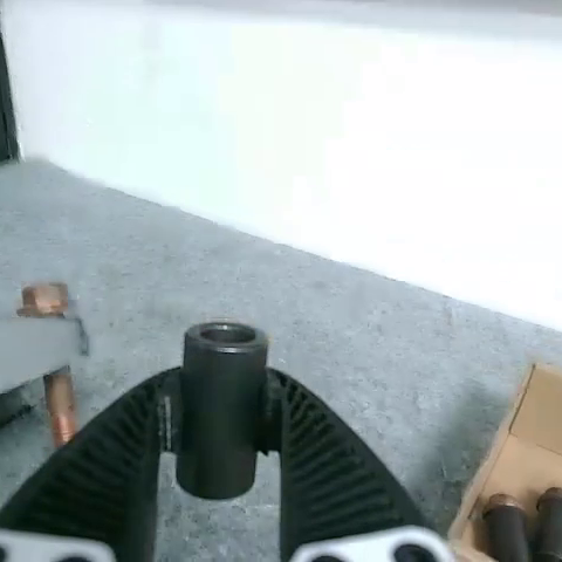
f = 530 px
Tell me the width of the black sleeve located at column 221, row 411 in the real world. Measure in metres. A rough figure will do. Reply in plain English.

The black sleeve located at column 221, row 411 is roughly 0.02 metres across.

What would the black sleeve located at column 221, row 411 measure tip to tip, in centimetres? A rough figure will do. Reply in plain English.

The longest visible dimension of the black sleeve located at column 221, row 411 is 4 centimetres.

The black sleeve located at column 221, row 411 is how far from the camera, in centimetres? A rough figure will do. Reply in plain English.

The camera is separated from the black sleeve located at column 221, row 411 by 12 centimetres.

